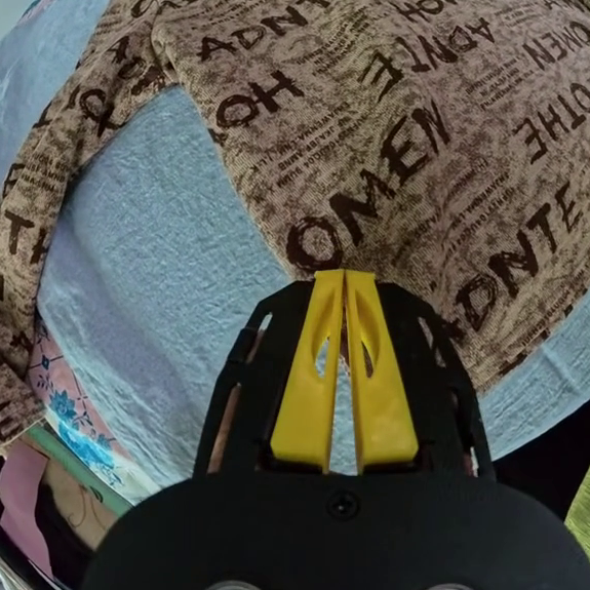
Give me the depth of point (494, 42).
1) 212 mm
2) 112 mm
1
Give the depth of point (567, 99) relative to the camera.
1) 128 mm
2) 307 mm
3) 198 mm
3
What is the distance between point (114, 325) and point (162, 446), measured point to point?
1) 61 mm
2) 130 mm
2
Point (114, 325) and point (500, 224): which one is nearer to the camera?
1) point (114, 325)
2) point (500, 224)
2
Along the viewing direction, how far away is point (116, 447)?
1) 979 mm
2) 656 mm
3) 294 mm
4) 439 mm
3
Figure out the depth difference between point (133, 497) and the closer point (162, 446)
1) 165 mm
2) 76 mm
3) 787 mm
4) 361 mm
2
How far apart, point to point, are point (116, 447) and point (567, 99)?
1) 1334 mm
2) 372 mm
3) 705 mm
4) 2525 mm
3
